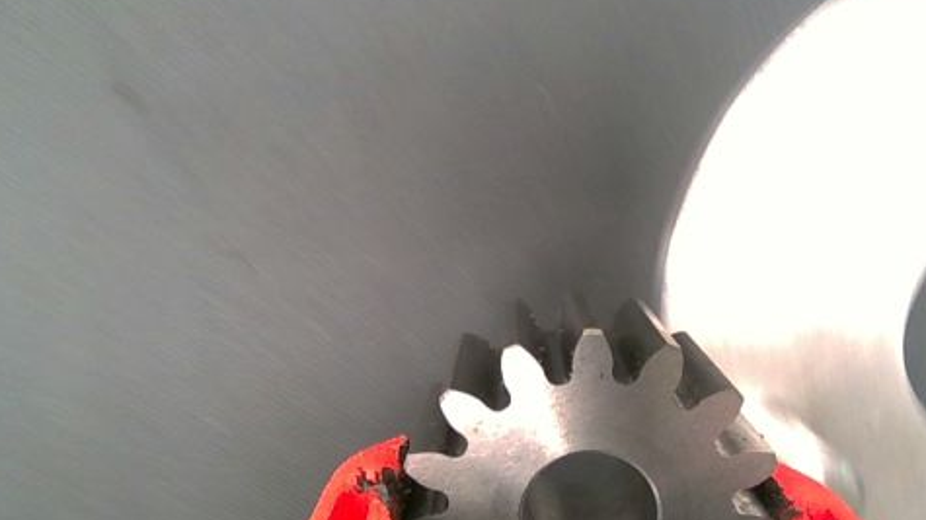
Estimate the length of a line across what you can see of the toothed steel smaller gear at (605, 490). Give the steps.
True size ≈ 3.3 cm
Edge pixels: (444, 496), (754, 485)
Apparent size = √((754 - 444)² + (496 - 485)²) = 310 px
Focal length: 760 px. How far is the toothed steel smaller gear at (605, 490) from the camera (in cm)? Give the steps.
Depth = focal length × true size / apparent size = 760 × 3.3 / 310 = 8.1 cm
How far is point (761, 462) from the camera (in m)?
0.081
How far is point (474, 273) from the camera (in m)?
0.141
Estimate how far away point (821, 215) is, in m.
0.134
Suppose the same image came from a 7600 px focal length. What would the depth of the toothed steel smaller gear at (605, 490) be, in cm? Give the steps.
Depth = focal length × true size / apparent size = 7600 × 3.3 / 310 = 80.9 cm
